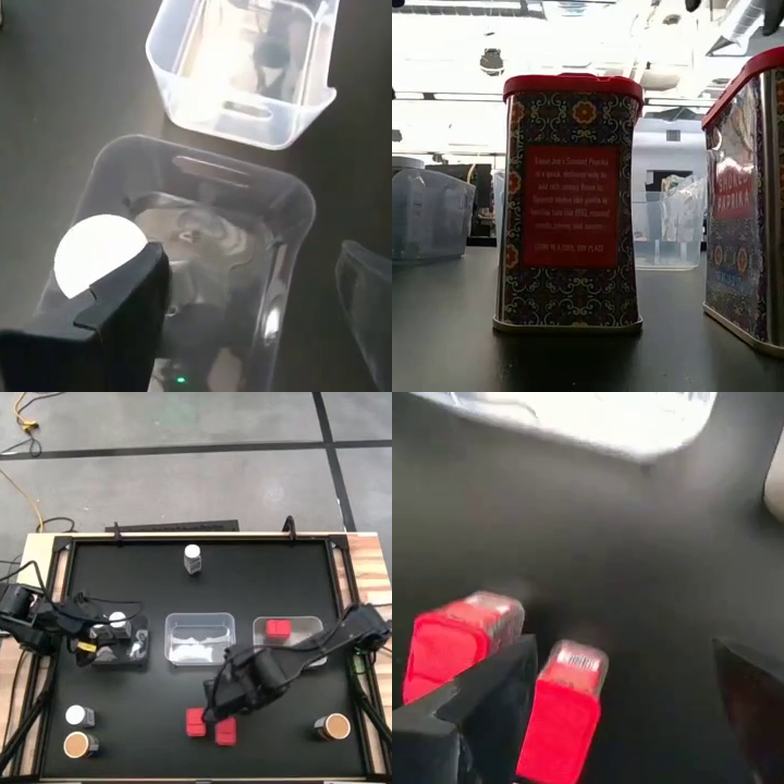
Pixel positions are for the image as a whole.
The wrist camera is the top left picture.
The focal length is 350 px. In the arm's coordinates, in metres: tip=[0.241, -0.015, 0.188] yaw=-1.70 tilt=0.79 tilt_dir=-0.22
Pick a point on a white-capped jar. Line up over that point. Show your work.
White-capped jar: pixel (99, 253)
Going straight down, the gripper lands at: (209, 323)
Gap right in the picture ~ -0.063 m
Gap up in the picture ~ 0.021 m
Picture right, in the arm's axes = (cos(yaw), sin(yaw)) = (cos(-1.70), sin(-1.70)) = (-0.129, -0.992)
Picture up, in the arm's axes = (-sin(yaw), cos(yaw)) = (0.992, -0.129)
Move = gap right * picture right + gap up * picture up = -0.063 * (-0.129, -0.992) + 0.021 * (0.992, -0.129) = (0.029, 0.060) m
New position = tip + move = (0.241, -0.015) + (0.029, 0.060) = (0.270, 0.045) m
Length of the move = sqrt(0.029**2 + 0.060**2) = 0.067 m
Lined up before the move (within 0.02 m)? 0.067 >= 0.02, so no
